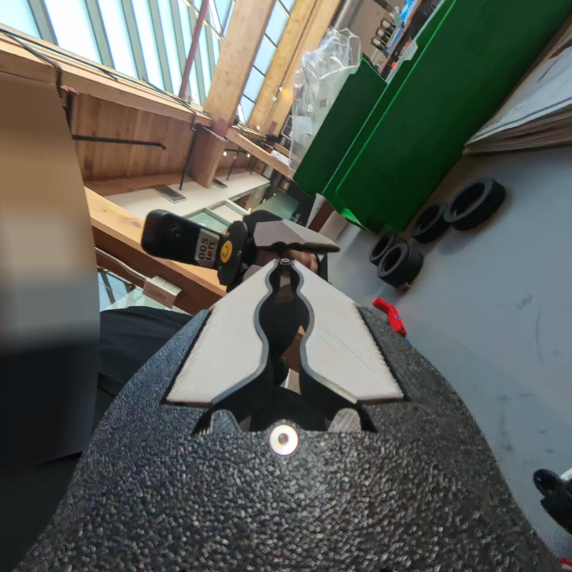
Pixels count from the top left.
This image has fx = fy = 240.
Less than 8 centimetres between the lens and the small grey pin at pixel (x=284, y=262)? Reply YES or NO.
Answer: NO
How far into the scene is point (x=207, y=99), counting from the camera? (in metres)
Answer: 4.498
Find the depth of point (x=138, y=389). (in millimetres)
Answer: 66
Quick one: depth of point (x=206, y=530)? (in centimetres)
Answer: 4.0
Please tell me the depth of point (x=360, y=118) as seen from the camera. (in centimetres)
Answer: 55.3
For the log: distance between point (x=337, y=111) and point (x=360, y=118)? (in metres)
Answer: 0.054
